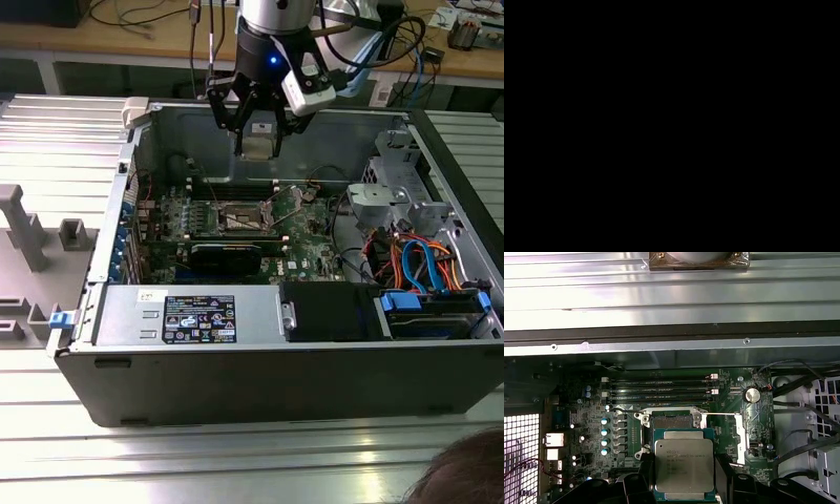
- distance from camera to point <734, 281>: 32.6 centimeters
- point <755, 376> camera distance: 29.3 centimeters
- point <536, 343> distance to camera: 14.8 centimeters
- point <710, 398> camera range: 28.8 centimeters
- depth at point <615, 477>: 27.9 centimeters
